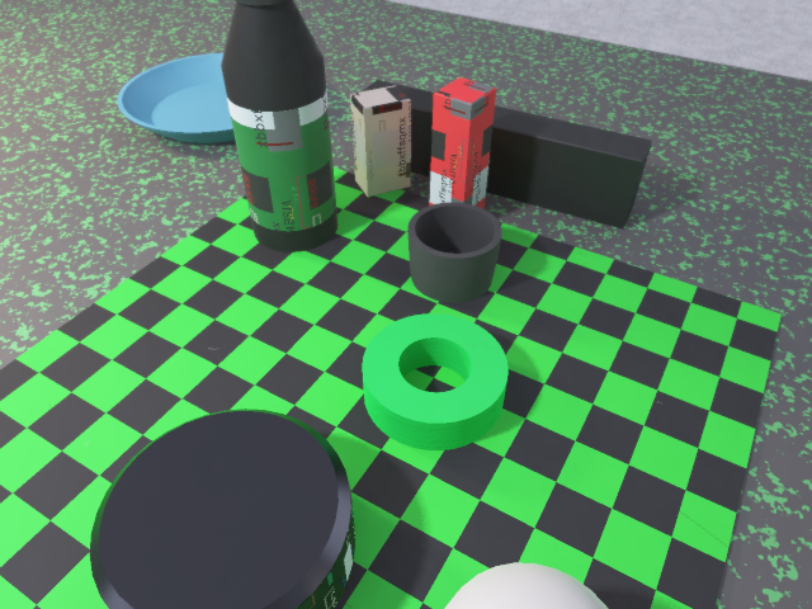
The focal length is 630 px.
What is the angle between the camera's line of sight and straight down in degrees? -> Approx. 47 deg.
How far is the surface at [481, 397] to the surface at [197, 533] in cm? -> Approx. 12 cm.
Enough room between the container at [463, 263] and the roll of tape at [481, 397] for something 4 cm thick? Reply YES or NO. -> NO.
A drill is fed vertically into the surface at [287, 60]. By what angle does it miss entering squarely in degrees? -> Approx. 67 deg.
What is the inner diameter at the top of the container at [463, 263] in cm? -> Approx. 4 cm.
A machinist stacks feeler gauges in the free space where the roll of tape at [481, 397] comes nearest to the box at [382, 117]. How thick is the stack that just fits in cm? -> Approx. 13 cm.
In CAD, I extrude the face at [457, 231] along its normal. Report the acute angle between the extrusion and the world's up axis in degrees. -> Approx. 86 deg.
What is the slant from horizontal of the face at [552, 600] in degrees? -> Approx. 21 deg.
